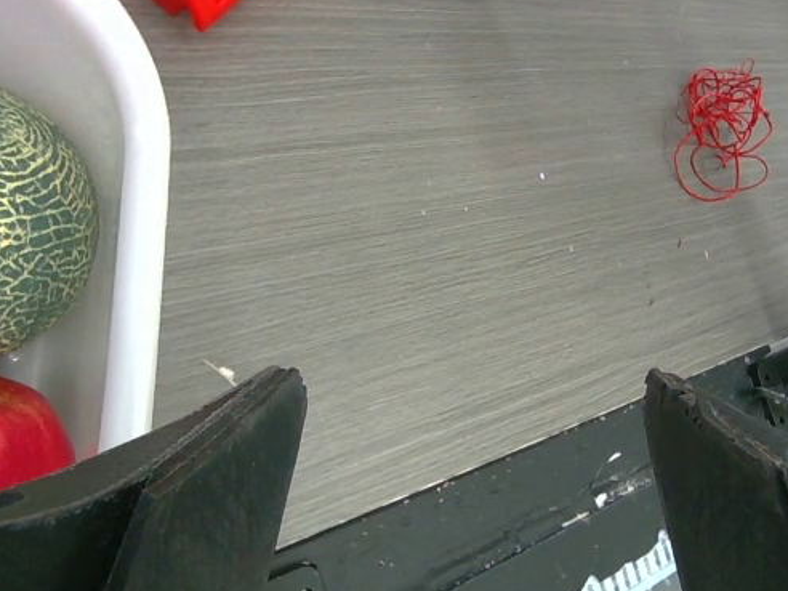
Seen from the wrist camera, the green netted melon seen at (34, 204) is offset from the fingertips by 15.9 cm to the left.
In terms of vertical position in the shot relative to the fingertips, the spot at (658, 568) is further down.
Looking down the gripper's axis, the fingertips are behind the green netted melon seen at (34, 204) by 9.1 cm.
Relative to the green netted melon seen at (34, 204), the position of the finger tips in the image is lower.
